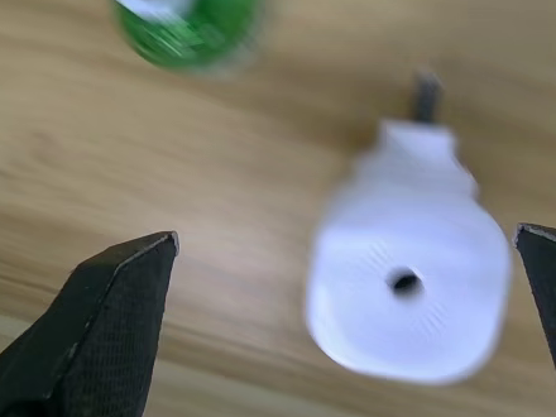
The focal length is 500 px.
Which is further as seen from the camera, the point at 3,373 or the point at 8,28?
the point at 8,28

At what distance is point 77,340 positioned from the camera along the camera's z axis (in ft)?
0.209

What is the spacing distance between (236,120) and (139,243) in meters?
0.097

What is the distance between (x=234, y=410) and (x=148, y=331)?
0.134 metres

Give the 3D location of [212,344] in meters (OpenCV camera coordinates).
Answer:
(-0.026, 0.055, 0.204)

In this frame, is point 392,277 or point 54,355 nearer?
point 54,355

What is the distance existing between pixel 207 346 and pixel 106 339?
139 millimetres

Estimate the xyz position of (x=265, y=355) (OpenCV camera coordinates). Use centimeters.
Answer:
(-0.5, 5.9, 20.2)

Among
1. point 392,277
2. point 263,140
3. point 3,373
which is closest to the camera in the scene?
point 3,373

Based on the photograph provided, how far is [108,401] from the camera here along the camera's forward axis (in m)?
0.070

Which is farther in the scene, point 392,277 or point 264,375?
point 264,375

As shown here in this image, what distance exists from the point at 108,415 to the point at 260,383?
0.464 feet

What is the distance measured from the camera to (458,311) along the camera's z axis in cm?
12.0

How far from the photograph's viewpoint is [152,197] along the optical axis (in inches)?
7.70

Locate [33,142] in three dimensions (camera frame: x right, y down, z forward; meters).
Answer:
(-0.096, -0.026, 0.199)

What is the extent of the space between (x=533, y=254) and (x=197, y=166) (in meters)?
0.127

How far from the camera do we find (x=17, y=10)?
7.38 inches

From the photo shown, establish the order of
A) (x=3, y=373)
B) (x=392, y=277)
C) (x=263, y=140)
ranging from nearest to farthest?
(x=3, y=373), (x=392, y=277), (x=263, y=140)

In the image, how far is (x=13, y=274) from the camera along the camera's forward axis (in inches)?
8.25

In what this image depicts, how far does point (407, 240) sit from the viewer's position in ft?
0.391

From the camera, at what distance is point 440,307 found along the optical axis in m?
0.120

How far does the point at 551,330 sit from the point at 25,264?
0.644ft

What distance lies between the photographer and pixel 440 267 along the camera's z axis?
0.119m
